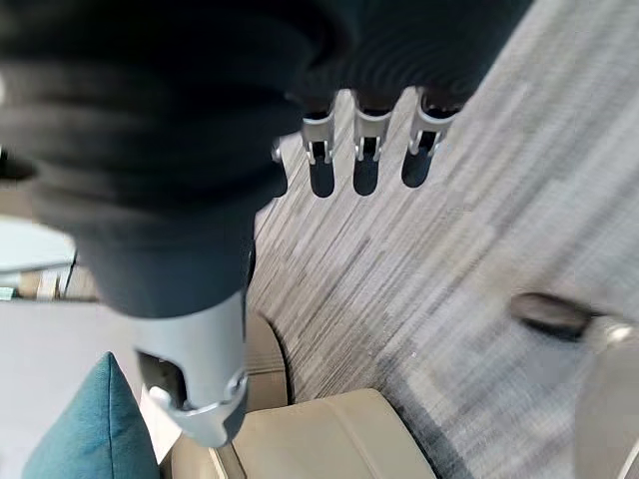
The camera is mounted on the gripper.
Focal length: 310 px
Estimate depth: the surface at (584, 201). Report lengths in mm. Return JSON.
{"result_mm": 546}
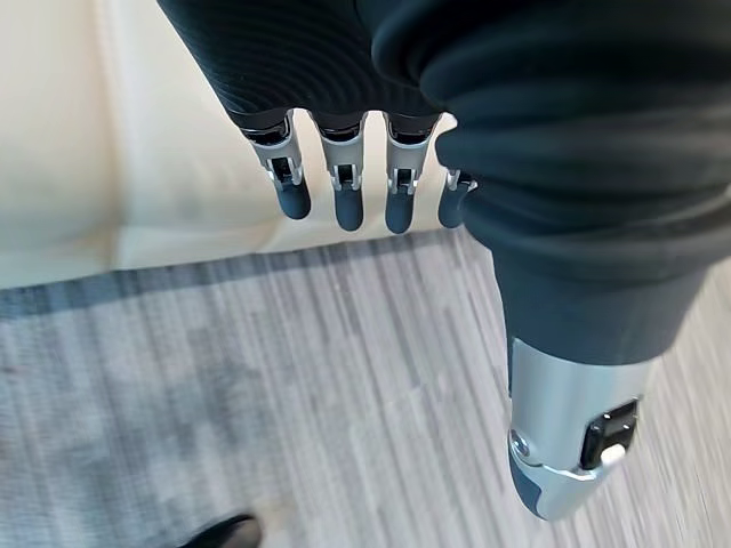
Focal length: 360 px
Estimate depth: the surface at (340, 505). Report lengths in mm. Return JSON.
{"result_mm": 664}
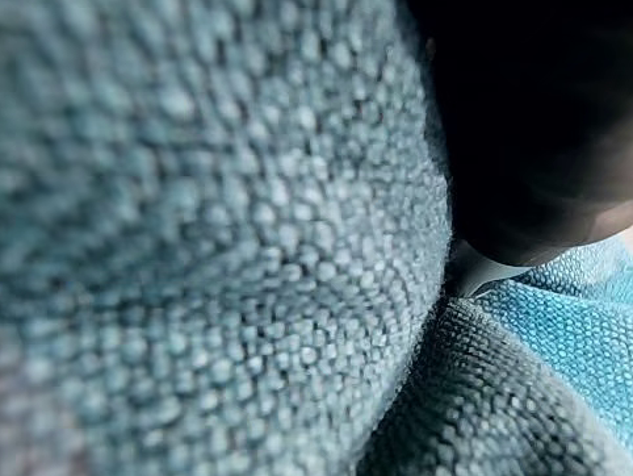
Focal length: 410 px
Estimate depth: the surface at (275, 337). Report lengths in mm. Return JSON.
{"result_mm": 61}
